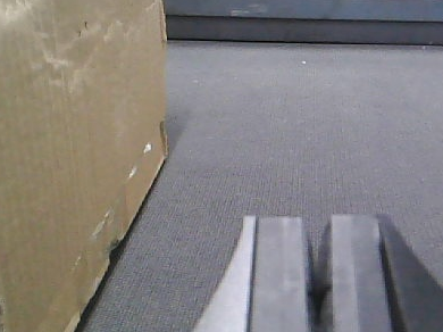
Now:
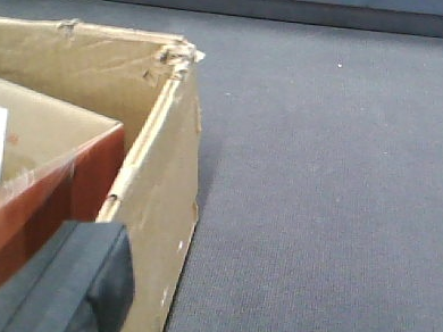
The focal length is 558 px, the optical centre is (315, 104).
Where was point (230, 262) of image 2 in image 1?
[201, 180]
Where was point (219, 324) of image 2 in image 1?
[191, 219]
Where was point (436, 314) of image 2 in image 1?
[415, 200]
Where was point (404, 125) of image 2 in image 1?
[370, 93]
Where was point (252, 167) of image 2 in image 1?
[222, 124]
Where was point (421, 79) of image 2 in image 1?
[383, 67]
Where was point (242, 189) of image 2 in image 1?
[212, 136]
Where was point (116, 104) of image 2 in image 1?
hidden
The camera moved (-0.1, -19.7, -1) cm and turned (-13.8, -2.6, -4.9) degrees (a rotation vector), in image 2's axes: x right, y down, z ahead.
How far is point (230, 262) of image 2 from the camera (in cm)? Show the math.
Match in image 1: (201, 180)
Lens distortion: small
With the camera's turn undone = (201, 180) rotated by (13.8, 2.6, 4.9) degrees = (227, 36)
Parallax in y = 36 - 262 = -226 px
Pixels from centre = 36 - 104 = -68 px
Depth = (focal length * move down - pixels from centre * move ahead) / parallax = (558 * (-19.7) - (-68) * (-1)) / (-226) = (-10992.6 - 68) / (-226) = -11060.6 / (-226) = 48.9 cm
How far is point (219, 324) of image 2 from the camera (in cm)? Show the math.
Match in image 1: (191, 219)
Lens distortion: small
With the camera's turn undone = (191, 219) rotated by (13.8, 2.6, 4.9) degrees = (216, 73)
Parallax in y = 73 - 324 = -251 px
Pixels from centre = 73 - 104 = -31 px
Depth = (focal length * move down - pixels from centre * move ahead) / parallax = (558 * (-19.7) - (-31) * (-1)) / (-251) = (-10992.6 - 31) / (-251) = -11023.6 / (-251) = 43.9 cm
